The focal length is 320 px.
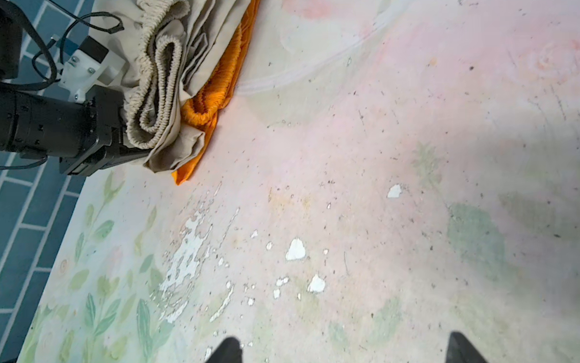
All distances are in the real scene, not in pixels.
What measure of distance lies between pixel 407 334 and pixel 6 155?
643mm

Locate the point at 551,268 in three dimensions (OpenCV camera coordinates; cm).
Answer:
(15.0, 4.7, 17.0)

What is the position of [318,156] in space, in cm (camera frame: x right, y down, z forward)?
(2.8, -2.1, 30.2)

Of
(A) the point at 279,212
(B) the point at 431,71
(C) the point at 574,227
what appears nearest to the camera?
(C) the point at 574,227

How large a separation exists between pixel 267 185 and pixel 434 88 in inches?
7.01

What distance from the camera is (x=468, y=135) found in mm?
218

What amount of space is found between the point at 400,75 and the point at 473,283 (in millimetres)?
164

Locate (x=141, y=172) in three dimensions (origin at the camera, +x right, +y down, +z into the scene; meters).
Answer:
(-0.207, -0.013, 0.504)

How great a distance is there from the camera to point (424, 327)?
207 millimetres

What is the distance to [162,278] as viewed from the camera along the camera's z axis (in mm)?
401

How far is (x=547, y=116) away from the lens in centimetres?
18.8

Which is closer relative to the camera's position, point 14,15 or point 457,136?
point 457,136

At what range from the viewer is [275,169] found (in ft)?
1.090

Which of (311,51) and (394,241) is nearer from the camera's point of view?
(394,241)

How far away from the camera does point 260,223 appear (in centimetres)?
32.5

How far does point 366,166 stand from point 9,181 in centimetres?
59.6

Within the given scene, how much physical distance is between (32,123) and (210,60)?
0.584 feet

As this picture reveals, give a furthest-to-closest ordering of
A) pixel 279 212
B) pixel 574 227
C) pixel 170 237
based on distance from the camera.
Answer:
pixel 170 237 → pixel 279 212 → pixel 574 227

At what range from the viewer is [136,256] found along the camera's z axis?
1.465 feet

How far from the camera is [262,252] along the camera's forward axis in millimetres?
314

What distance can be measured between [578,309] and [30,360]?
2.210 ft

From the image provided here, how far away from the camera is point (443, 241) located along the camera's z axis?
0.212 m

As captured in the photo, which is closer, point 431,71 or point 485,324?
point 485,324
